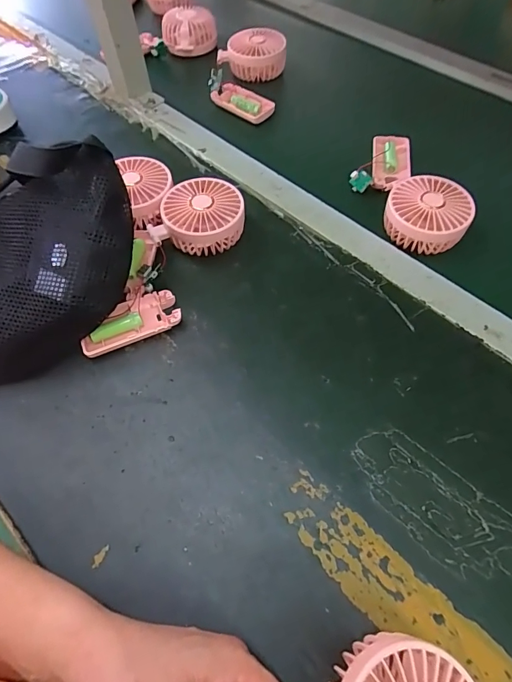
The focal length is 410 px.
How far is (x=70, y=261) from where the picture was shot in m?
0.340

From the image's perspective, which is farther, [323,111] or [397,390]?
[323,111]

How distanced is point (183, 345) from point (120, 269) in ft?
0.301

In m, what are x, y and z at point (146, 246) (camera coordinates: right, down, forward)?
(-0.119, -0.102, 0.442)

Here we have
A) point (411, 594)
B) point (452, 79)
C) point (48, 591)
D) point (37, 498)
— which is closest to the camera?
point (48, 591)

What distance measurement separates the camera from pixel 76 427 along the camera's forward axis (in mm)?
350

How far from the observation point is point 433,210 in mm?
413

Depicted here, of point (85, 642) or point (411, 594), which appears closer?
point (85, 642)

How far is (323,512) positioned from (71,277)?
278 mm

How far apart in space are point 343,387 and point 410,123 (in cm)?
42.5

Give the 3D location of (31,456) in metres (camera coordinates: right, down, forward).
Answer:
(-0.186, 0.096, 0.338)

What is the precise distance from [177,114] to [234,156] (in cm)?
12.4

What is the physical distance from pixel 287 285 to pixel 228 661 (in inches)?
12.30

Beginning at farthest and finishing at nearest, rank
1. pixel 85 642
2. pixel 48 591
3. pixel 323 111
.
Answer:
pixel 323 111 > pixel 48 591 > pixel 85 642

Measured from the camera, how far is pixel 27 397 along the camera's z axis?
1.198 feet

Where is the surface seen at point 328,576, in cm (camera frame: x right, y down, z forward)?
(5.2, 16.8, 29.2)

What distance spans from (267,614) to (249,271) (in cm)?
30.4

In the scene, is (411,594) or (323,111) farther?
(323,111)

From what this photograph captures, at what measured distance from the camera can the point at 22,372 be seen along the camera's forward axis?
368 mm

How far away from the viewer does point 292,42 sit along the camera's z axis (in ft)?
1.928

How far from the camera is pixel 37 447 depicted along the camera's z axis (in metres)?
0.342

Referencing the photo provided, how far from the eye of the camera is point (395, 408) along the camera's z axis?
0.354 metres

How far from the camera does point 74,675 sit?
0.210 meters
